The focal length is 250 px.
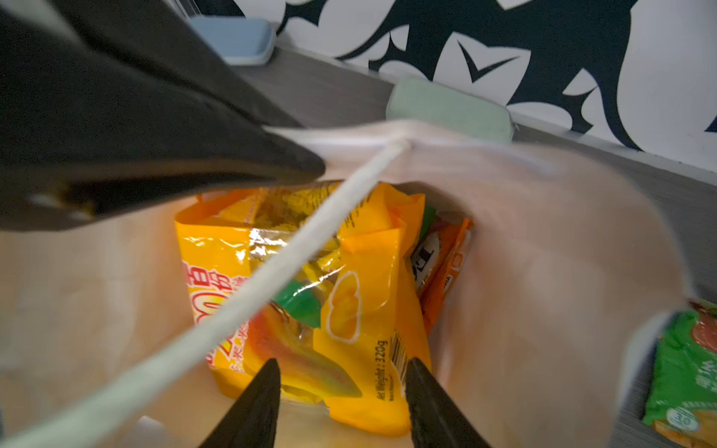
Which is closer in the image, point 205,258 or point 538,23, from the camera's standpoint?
point 205,258

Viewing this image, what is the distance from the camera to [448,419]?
0.207 ft

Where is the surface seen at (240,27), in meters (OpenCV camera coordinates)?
(-0.180, -0.326, 0.441)

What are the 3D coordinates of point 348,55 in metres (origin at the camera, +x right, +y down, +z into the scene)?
(0.009, -0.295, 0.464)

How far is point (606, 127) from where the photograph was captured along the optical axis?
14.24 inches

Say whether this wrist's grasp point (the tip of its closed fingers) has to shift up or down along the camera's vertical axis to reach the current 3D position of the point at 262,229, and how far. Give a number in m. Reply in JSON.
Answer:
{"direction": "up", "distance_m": 0.049}

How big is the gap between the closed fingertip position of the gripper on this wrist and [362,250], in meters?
0.048

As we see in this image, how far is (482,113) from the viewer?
1.140 ft

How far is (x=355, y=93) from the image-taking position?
0.425 meters

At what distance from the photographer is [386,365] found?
0.135 m

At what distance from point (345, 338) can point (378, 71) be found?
0.464 m

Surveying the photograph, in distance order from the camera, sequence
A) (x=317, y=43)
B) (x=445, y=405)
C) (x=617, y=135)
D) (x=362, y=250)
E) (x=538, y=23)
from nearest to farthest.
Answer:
(x=445, y=405) → (x=362, y=250) → (x=538, y=23) → (x=617, y=135) → (x=317, y=43)

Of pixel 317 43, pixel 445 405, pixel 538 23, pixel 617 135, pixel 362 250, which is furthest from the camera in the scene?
pixel 317 43

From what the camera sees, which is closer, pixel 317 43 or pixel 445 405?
pixel 445 405

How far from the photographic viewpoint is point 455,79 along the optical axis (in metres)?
0.407

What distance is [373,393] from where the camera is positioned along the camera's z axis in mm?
144

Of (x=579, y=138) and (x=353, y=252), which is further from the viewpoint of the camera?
(x=579, y=138)

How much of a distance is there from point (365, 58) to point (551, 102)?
0.303 metres

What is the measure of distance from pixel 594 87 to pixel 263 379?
0.487m

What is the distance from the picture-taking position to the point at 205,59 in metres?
0.055

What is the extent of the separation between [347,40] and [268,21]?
170 mm

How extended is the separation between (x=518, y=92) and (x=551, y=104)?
0.161ft

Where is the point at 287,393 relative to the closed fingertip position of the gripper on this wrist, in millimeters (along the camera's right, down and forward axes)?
(-37, 58, 78)

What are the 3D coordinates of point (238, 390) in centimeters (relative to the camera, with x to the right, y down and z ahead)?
(-7.3, 10.9, 17.6)

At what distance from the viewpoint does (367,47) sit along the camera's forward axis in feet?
1.424

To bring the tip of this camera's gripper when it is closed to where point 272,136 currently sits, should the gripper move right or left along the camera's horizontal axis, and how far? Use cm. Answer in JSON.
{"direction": "left", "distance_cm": 1.7}

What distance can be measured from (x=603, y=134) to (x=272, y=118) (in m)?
0.518
